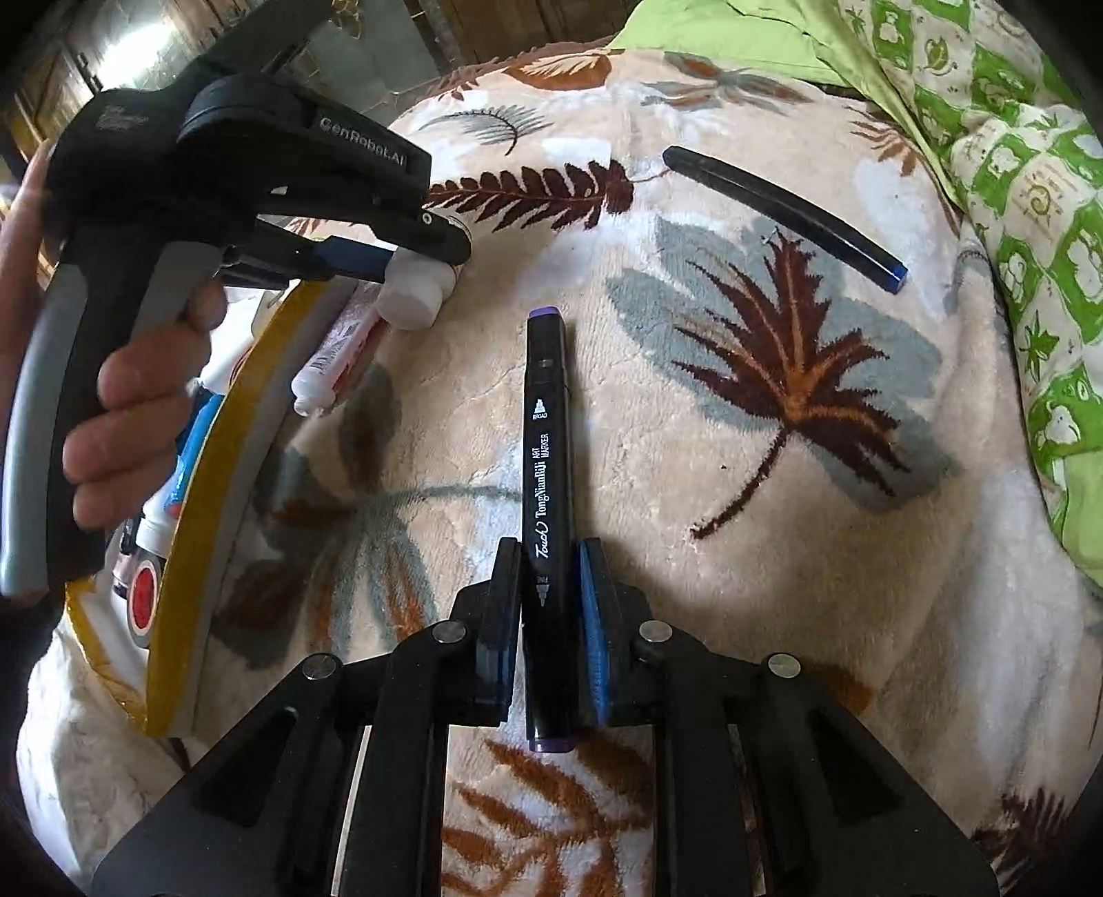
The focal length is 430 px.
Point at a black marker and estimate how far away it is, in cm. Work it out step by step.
Position in the image: (549, 611)
Edge pixels: (522, 529), (573, 529)
Apparent span = 573 − 522 = 51 px
Physical span ≈ 1.4 cm
Depth = focal length × physical span ÷ apparent span = 430 × 1.4 ÷ 51 = 11.8 cm
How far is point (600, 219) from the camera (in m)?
0.185
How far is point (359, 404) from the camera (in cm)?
17.9
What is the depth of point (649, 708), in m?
0.063
